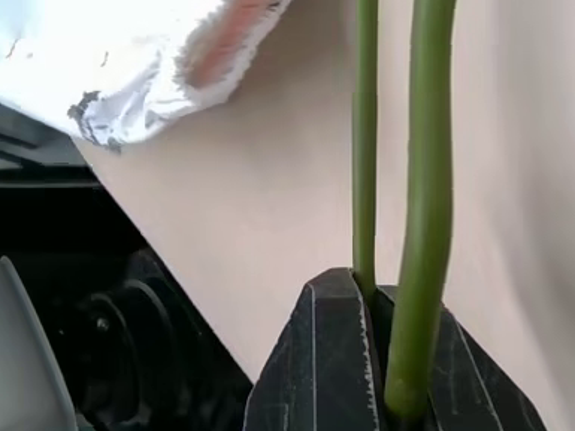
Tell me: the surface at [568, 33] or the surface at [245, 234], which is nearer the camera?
The surface at [568, 33].

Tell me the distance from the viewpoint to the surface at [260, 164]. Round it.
About 7 in.

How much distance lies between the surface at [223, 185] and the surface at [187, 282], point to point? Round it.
About 2 in.

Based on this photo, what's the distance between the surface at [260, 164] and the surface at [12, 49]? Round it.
About 7 in.

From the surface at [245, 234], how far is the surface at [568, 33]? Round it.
About 4 in.

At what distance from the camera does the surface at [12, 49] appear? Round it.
About 11 in.

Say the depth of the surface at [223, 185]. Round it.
About 8 in.

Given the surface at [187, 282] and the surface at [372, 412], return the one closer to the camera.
The surface at [372, 412].

